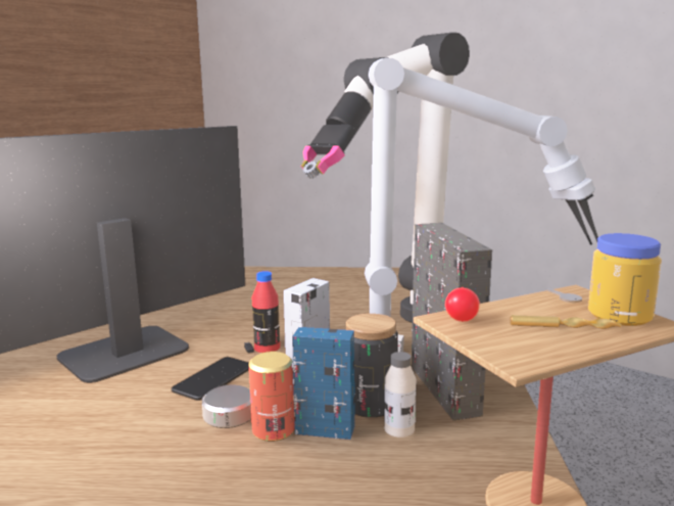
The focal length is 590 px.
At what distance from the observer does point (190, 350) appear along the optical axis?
123.2 centimetres

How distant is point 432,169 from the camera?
50.22 inches

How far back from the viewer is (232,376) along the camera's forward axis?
109.8cm

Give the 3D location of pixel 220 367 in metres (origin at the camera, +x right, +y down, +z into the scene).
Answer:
(-0.223, 0.218, 1.135)

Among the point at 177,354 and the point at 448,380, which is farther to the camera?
the point at 177,354

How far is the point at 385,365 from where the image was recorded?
94.4cm

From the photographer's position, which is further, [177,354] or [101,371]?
[177,354]

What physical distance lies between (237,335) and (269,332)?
12.8 centimetres

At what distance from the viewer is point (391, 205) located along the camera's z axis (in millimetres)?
1114

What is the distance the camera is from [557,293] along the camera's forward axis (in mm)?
783

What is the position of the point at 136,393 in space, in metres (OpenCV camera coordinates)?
(-0.357, 0.249, 1.061)

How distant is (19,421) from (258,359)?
418 mm

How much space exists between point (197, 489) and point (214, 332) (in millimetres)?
538

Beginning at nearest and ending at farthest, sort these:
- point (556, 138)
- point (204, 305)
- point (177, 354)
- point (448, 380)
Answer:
point (448, 380)
point (556, 138)
point (177, 354)
point (204, 305)

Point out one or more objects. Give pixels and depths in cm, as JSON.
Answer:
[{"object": "can", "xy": [272, 396], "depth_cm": 88.5}, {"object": "jar", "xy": [625, 278], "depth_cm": 66.1}, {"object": "box", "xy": [433, 282], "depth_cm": 99.6}]

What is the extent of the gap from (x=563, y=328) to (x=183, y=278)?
0.84m

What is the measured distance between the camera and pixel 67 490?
80.8 centimetres

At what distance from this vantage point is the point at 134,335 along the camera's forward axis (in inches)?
46.96
